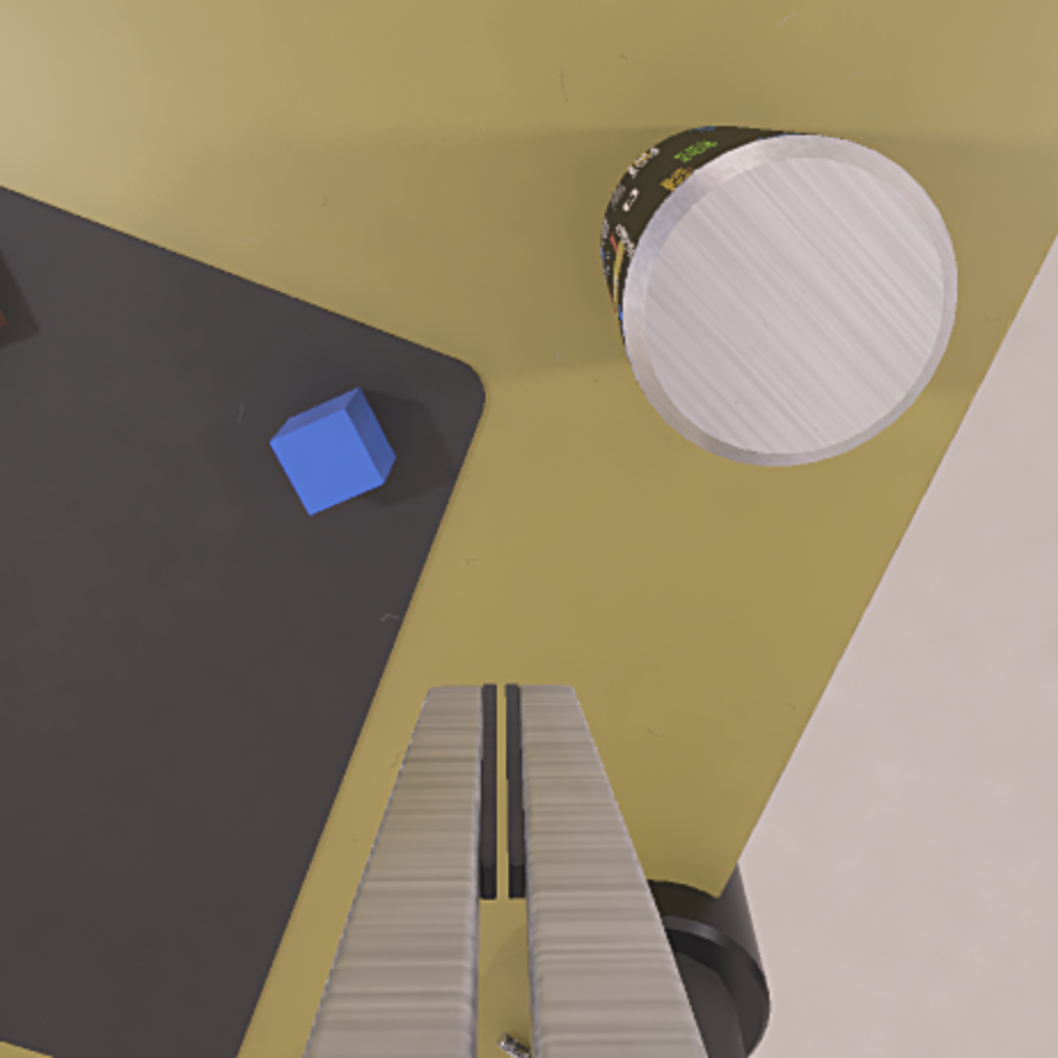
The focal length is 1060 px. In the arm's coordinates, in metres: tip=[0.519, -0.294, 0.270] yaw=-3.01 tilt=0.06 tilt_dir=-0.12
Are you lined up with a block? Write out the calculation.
Block: pixel (333, 452)
Spot straight below the gripper: (536, 323)
Error right in the picture ≈ -0.061 m
Error up in the picture ≈ -0.034 m
Picture right, in the arm's axes = (cos(yaw), sin(yaw)) = (cos(-3.01), sin(-3.01)) = (-0.991, -0.131)
Picture up, in the arm's axes = (-sin(yaw), cos(yaw)) = (0.131, -0.991)
Move = error right × picture right + error up × picture up = -0.061 × (-0.991, -0.131) + (-0.034) × (0.131, -0.991) = (0.056, 0.042) m
Goal = tip + move = (0.519, -0.294) + (0.056, 0.042) = (0.575, -0.252) m
Length of the move = √(0.056² + 0.042²) = 0.070 m
Lined up (within 0.02 m)? 0.070 ≥ 0.02, so no
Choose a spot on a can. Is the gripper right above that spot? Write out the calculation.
Can: pixel (777, 289)
Spot straight below the gripper: (536, 323)
Error right in the picture ≈ 0.049 m
Error up in the picture ≈ 0.030 m
Picture right, in the arm's axes = (cos(yaw), sin(yaw)) = (cos(-3.01), sin(-3.01)) = (-0.991, -0.131)
Picture up, in the arm's axes = (-sin(yaw), cos(yaw)) = (0.131, -0.991)
Move = error right × picture right + error up × picture up = 0.049 × (-0.991, -0.131) + 0.030 × (0.131, -0.991) = (-0.045, -0.036) m
Goal = tip + move = (0.519, -0.294) + (-0.045, -0.036) = (0.474, -0.330) m
Length of the move = √((-0.045)² + (-0.036)²) = 0.058 m
Lined up (within 0.02 m)? 0.058 ≥ 0.02, so no
